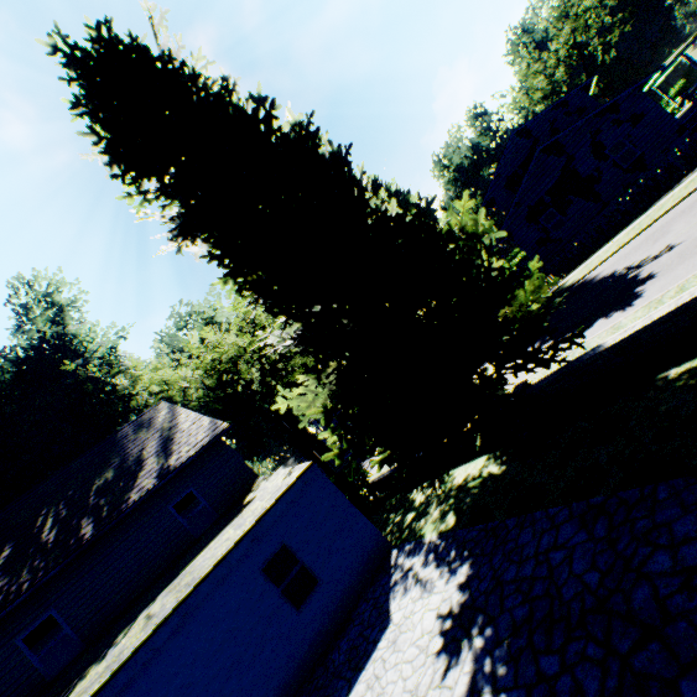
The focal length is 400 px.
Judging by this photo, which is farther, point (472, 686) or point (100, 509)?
point (100, 509)

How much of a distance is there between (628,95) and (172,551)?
3166 centimetres

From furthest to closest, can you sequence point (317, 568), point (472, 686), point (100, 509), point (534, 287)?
point (100, 509)
point (317, 568)
point (534, 287)
point (472, 686)

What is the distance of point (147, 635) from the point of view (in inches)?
355

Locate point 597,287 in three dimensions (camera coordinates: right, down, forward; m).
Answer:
(9.94, -2.42, 15.46)

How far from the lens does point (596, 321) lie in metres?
12.5

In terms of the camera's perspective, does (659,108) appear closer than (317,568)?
No

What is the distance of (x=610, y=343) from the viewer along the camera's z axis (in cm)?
793

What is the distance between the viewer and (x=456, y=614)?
668 cm

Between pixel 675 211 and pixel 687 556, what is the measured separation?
52.4 feet

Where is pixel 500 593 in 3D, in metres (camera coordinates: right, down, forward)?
(2.39, 3.83, 6.15)

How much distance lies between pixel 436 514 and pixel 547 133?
33894 mm

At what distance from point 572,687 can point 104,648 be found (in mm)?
11753

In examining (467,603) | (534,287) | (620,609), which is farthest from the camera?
(534,287)

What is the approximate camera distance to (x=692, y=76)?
232 ft

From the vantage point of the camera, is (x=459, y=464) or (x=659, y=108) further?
(x=659, y=108)

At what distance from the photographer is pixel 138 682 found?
8.70 metres

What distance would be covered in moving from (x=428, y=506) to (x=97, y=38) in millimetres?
14746

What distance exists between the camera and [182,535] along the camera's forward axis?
574 inches

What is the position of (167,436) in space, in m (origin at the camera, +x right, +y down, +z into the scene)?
(-7.96, 3.88, 17.82)

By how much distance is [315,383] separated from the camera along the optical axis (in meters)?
10.3

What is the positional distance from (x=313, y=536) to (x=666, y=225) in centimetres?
1640

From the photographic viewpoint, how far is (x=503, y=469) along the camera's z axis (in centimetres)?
958
